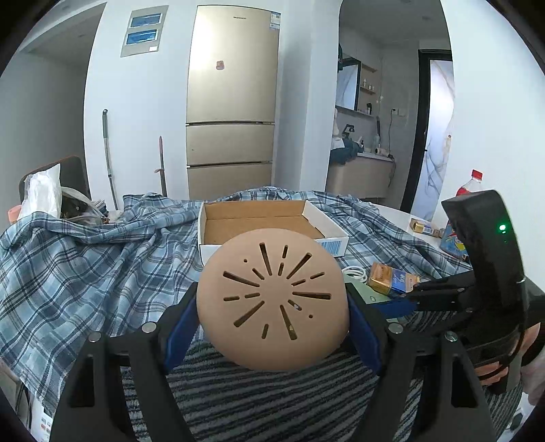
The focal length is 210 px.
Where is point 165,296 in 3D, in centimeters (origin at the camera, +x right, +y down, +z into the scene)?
(-14.0, 8.8, 23.8)

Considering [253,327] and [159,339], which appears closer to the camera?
[159,339]

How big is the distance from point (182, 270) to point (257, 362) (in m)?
0.23

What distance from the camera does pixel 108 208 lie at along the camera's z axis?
4.580ft

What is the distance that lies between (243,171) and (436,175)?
1775mm

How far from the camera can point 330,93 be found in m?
1.25

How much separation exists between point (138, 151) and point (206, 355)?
1.72 meters

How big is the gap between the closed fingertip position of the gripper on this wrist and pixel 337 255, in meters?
0.25

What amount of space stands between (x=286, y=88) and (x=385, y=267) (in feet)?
5.57

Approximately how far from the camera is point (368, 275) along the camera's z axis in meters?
0.31

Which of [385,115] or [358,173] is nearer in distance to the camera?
[358,173]

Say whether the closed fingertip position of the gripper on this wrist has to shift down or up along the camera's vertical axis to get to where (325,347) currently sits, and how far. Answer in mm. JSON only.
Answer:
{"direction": "down", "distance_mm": 19}

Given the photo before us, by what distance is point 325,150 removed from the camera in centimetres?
146.0

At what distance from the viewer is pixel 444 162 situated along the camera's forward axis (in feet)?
4.57

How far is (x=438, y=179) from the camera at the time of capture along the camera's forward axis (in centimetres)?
149.6

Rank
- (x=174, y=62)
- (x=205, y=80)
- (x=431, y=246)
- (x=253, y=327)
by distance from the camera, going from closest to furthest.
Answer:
(x=253, y=327) → (x=431, y=246) → (x=205, y=80) → (x=174, y=62)

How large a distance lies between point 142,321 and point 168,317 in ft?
0.57

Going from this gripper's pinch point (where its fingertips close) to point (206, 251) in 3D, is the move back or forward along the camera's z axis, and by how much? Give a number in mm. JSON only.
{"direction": "forward", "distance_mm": 145}

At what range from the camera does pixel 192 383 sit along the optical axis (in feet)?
0.37

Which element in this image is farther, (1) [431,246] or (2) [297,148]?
(2) [297,148]

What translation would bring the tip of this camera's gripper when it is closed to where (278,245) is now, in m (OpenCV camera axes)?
(0.003, -0.026, -0.015)

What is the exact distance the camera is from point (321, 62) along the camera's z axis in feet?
3.65

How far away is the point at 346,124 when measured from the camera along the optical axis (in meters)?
1.73

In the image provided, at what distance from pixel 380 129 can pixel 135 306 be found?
8.465 ft

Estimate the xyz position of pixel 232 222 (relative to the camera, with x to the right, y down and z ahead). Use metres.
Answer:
(-0.086, -0.014, 0.440)

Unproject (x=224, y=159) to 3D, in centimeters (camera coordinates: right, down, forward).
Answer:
(-28.4, -41.5, 116.5)

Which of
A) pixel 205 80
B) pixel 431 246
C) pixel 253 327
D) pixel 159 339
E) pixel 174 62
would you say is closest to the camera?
pixel 159 339
